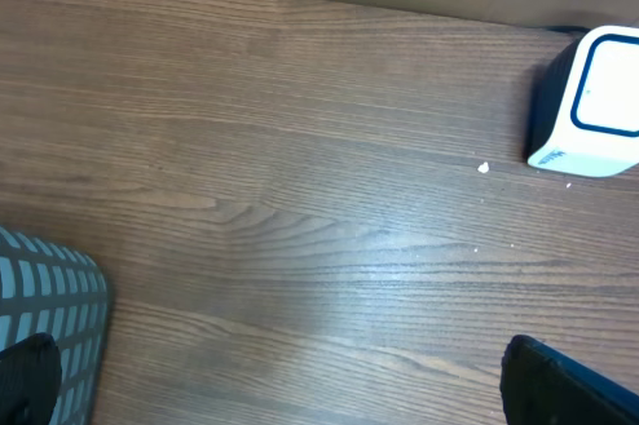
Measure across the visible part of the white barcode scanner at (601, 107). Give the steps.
Real size ≈ 14.0 cm
Edge pixels: (585, 175), (622, 27)
Size in pixels = √((622 - 585)² + (175 - 27)²) = 153 px
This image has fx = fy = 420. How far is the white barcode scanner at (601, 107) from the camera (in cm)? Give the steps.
Distance from the camera = focal length · real size / size in pixels = 420 · 14.0 / 153 = 38.4 cm
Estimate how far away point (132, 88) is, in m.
0.486
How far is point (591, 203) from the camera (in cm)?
44.0
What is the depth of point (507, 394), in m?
0.086
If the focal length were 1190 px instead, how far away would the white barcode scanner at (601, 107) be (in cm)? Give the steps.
Distance from the camera = focal length · real size / size in pixels = 1190 · 14.0 / 153 = 108.9 cm
